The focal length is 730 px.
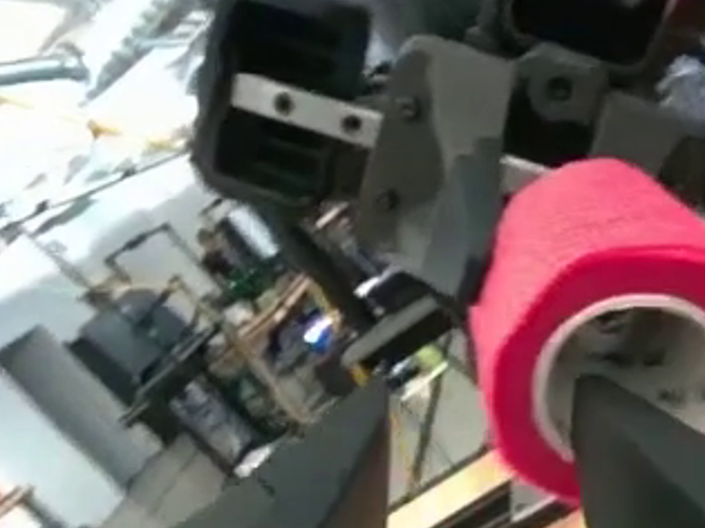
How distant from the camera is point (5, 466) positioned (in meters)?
4.760

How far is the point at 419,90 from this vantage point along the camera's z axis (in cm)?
18.1

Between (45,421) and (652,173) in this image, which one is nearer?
(652,173)

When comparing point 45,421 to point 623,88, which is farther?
point 45,421

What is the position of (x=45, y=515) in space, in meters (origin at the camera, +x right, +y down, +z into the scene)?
(-1.866, 1.546, 4.582)

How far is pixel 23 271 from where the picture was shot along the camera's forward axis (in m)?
5.140

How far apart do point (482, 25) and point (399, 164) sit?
55mm

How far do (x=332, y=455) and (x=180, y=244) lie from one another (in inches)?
204.52

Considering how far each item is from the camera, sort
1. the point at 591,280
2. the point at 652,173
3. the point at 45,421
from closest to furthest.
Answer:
the point at 591,280, the point at 652,173, the point at 45,421

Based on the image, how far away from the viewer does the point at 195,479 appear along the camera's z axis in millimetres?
4848

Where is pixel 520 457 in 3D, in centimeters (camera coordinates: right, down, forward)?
(2.5, 2.9, 10.5)

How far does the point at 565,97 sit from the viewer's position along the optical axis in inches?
7.54

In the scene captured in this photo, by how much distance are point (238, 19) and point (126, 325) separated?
4357mm

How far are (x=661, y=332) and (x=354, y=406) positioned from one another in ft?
0.152

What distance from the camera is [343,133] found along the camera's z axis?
0.661 feet

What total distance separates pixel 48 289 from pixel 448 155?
5.412m

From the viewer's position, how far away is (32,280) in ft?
16.893

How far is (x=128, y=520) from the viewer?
4.793 metres

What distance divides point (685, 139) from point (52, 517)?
5078 millimetres

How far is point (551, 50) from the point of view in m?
0.192

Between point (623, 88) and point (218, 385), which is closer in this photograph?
point (623, 88)

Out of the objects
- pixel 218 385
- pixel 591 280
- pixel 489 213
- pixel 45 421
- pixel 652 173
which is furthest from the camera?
pixel 45 421

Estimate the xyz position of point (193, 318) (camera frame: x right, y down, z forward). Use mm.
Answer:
(-941, 332, 4470)
